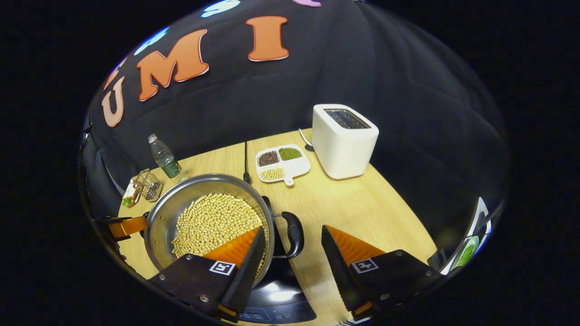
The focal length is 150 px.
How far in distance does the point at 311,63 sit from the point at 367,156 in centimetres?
38.9

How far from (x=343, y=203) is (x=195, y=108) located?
0.586m

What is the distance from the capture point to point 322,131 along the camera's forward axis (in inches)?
13.39

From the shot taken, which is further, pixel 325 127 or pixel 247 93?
pixel 247 93

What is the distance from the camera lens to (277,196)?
336 mm

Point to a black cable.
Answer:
(245,158)

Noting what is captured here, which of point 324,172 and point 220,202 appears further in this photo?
point 324,172

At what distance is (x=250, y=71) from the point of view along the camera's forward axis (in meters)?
0.359

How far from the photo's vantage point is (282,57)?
0.336 meters

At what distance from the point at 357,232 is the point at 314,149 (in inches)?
11.97

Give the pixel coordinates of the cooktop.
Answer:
(281, 299)

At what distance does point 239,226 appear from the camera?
21.4 centimetres

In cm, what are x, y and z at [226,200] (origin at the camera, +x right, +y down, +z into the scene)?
(-12.4, 7.4, 25.2)

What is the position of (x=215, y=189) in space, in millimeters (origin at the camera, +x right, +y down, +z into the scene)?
(-149, 52, 255)

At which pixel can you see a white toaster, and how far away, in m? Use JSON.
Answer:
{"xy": [343, 140], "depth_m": 0.269}

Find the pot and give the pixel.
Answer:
[163, 217]

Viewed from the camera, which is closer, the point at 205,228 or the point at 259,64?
the point at 205,228

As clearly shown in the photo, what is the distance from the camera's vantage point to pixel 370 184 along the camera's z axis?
338 millimetres

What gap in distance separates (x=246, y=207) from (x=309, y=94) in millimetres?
478

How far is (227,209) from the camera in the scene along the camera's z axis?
0.782 ft

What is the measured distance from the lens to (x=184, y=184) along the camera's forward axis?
0.231 meters
